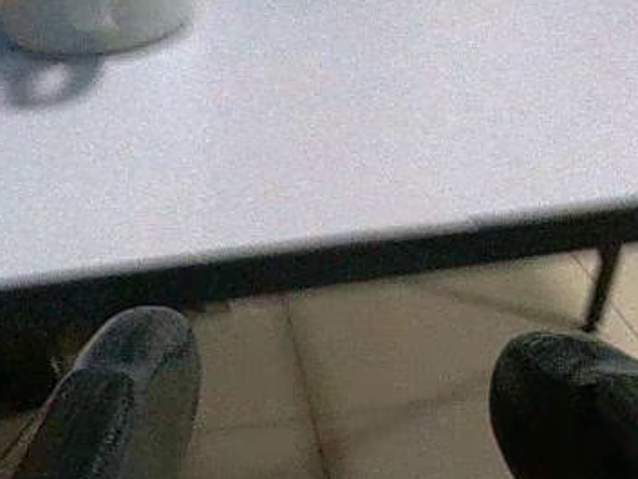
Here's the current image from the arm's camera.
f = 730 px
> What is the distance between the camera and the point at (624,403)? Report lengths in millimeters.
71mm
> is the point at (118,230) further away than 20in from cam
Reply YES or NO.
NO
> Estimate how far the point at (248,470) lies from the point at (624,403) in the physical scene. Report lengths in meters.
0.926m
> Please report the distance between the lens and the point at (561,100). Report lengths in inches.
9.7in
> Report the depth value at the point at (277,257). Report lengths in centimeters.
20.1cm
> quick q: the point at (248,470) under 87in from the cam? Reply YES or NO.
YES
